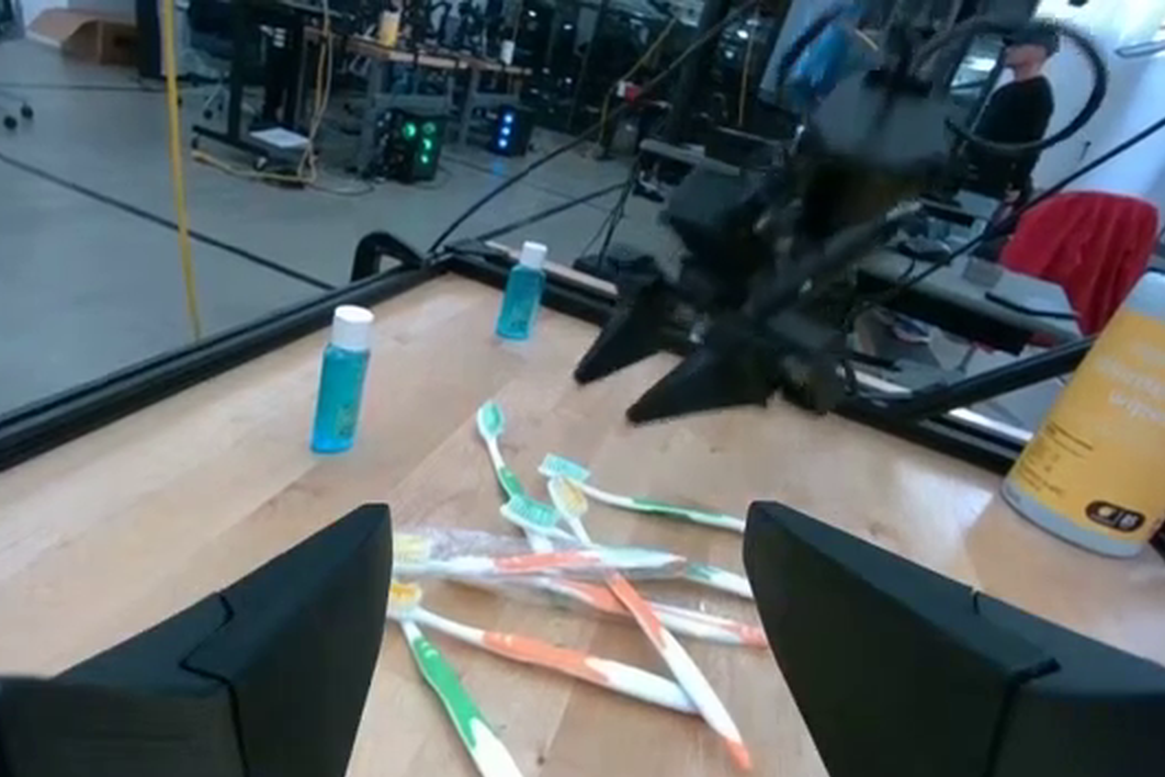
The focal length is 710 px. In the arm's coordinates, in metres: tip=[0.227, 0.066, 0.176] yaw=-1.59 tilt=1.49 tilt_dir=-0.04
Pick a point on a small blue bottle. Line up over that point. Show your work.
Small blue bottle: at (349, 341)
Going straight down, the gripper lands: below the image
Gap right in the image: about -0.077 m
Gap up in the image: about 0.301 m
Image right, in the arm's axes = (cos(yaw), sin(yaw)) = (cos(-1.59), sin(-1.59)) = (-0.019, -1.000)
Image up, in the arm's axes = (-sin(yaw), cos(yaw)) = (1.000, -0.019)
Move = gap right * image right + gap up * image up = -0.077 * (-0.019, -1.000) + 0.301 * (1.000, -0.019) = (0.302, 0.071) m
New position = tip + move = (0.227, 0.066) + (0.302, 0.071) = (0.529, 0.137) m
Distance to move = sqrt(0.302^2 + 0.071^2) = 0.310 m
Lined up already (within 0.02 m)? 0.310 >= 0.02, so no
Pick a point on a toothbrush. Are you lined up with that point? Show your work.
Toothbrush: at (608, 672)
Going straight down, the gripper lands: below the image
Gap right in the image: about 0.082 m
Gap up in the image: about 0.155 m
Image right, in the arm's axes = (cos(yaw), sin(yaw)) = (cos(-1.59), sin(-1.59)) = (-0.019, -1.000)
Image up, in the arm's axes = (-sin(yaw), cos(yaw)) = (1.000, -0.019)
Move = gap right * image right + gap up * image up = 0.082 * (-0.019, -1.000) + 0.155 * (1.000, -0.019) = (0.153, -0.085) m
New position = tip + move = (0.227, 0.066) + (0.153, -0.085) = (0.380, -0.019) m
Distance to move = sqrt(0.153^2 + (-0.085)^2) = 0.175 m
Lined up (within 0.02 m)? 0.175 >= 0.02, so no
